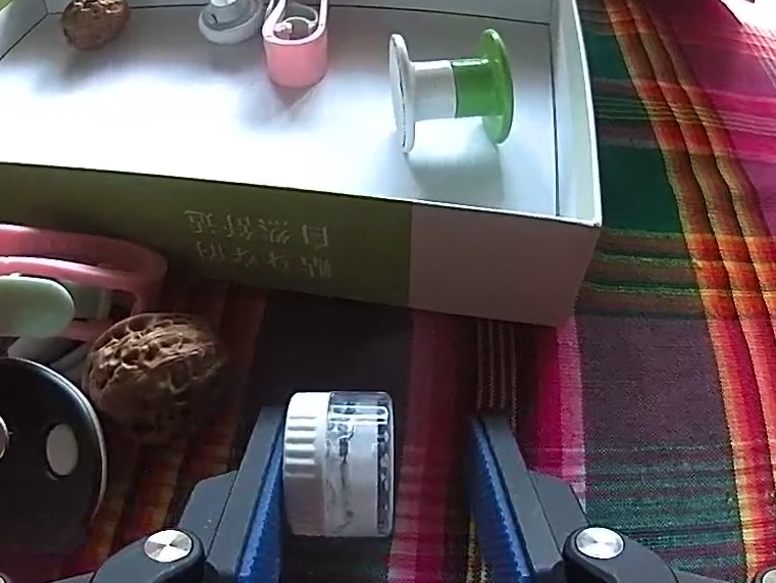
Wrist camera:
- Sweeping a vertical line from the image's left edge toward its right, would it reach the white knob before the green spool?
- yes
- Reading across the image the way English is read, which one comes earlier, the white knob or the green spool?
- the white knob
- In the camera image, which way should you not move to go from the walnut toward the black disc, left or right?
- right
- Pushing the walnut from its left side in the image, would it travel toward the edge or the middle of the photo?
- the middle
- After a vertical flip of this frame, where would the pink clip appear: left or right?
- left
